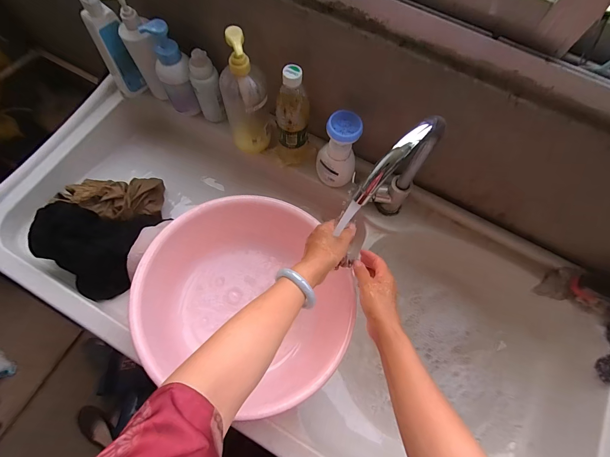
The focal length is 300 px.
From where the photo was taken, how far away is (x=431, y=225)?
679mm

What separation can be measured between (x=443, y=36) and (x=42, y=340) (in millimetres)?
1767

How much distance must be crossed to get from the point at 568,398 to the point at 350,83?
0.767m

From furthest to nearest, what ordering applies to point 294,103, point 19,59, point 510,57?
point 19,59 → point 294,103 → point 510,57

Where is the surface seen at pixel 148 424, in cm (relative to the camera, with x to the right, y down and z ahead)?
(-12.6, 15.8, 24.0)

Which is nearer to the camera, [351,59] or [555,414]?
[351,59]

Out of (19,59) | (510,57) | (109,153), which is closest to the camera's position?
(510,57)

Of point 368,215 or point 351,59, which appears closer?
point 351,59

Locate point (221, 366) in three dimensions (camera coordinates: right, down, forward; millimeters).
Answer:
(-84, 139, 299)

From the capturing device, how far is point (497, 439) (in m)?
0.669

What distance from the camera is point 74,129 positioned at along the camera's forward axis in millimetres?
721

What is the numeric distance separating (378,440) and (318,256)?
0.474m

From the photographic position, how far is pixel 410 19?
15.83 inches

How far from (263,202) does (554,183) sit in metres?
0.514

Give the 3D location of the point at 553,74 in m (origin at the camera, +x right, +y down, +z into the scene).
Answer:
(0.312, -0.194, 0.373)

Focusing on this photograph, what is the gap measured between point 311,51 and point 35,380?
65.02 inches

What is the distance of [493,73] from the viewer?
15.58 inches

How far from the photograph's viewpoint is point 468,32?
38.1 cm

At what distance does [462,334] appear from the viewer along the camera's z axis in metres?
0.715

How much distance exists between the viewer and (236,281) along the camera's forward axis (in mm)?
646

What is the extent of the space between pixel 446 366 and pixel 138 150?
1.002 metres

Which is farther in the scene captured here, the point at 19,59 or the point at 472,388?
the point at 19,59

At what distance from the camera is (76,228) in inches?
22.99
